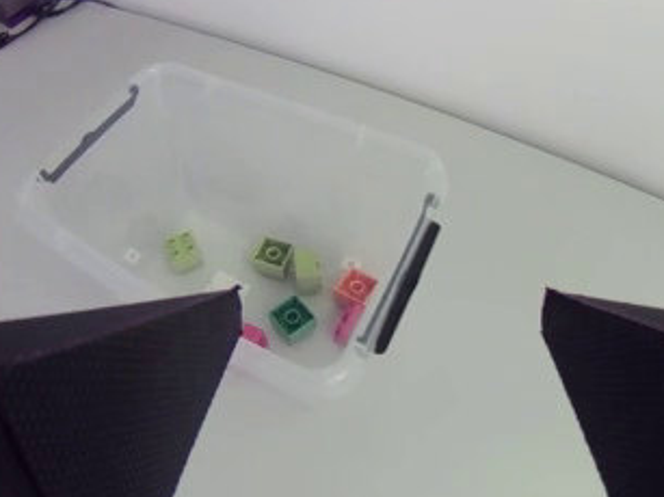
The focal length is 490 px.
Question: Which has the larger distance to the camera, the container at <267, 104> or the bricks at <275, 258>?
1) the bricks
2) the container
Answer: 1)

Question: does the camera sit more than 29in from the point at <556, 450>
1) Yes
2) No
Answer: 2)

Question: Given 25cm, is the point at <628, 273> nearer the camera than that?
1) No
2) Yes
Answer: 1)

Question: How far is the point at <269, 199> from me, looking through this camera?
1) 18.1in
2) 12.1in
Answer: 1)

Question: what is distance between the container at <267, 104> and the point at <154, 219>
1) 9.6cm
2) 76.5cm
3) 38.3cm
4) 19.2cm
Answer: 4)

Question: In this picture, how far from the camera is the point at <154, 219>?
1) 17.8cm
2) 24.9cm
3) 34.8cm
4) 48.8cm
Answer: 4)

